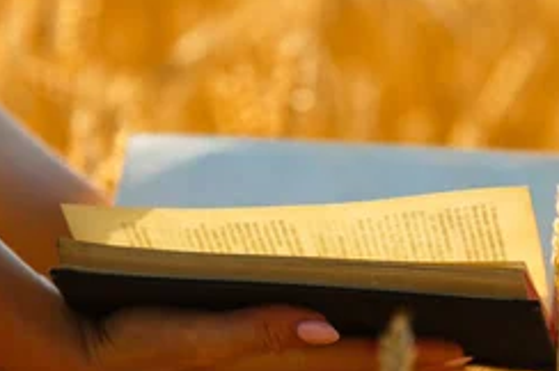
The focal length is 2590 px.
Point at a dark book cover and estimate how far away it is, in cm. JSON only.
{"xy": [349, 308], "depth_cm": 102.3}
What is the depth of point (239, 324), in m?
1.025
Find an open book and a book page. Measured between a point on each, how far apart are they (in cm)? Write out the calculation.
Open book: pixel (342, 237), depth ≈ 106.6 cm
Book page: pixel (340, 230), depth ≈ 106.6 cm
Offset in the image plane ≈ 0.3 cm
Depth offset = 106.6 - 106.6 = 0.0 cm
Straight-line distance = √(offset in the image plane² + depth offset²) = √(0.3² + 0.0²) = 0.3 cm
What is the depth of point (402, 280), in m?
1.004
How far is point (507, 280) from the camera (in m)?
0.994
